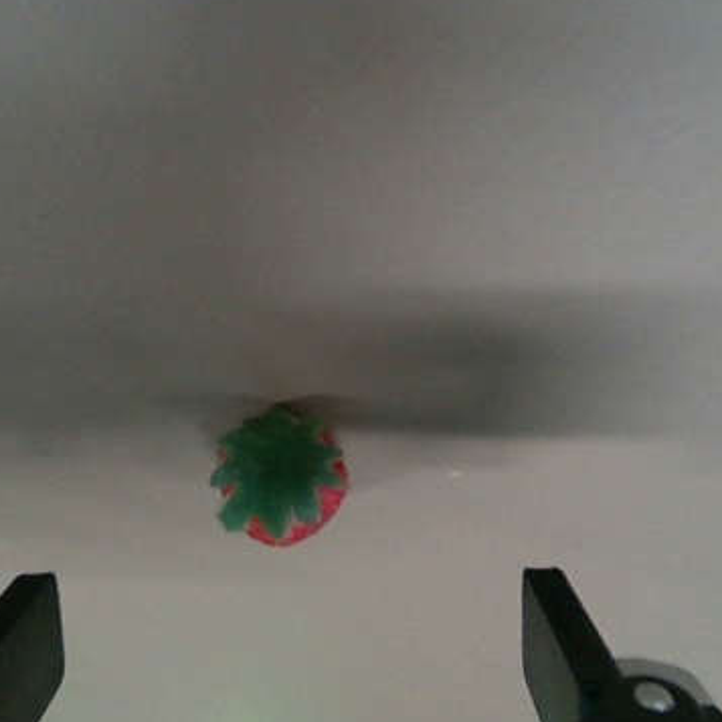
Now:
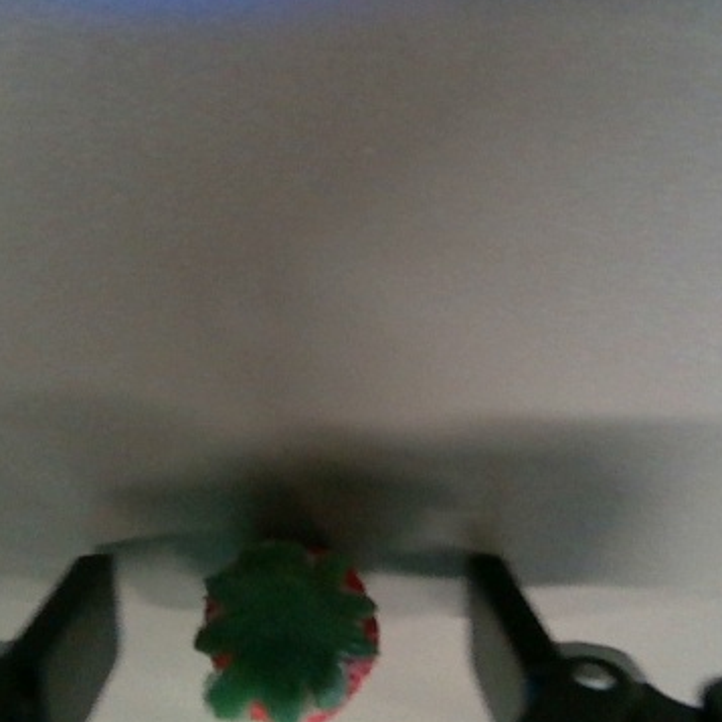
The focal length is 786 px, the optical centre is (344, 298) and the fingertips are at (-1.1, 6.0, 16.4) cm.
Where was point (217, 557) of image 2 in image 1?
[226, 420]
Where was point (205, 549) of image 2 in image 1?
[218, 416]
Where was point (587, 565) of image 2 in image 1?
[528, 419]
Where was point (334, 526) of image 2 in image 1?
[320, 395]
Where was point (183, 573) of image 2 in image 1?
[201, 437]
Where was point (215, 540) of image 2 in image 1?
[225, 409]
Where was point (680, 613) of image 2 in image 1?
[608, 459]
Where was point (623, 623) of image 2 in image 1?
[564, 470]
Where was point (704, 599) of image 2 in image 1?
[625, 446]
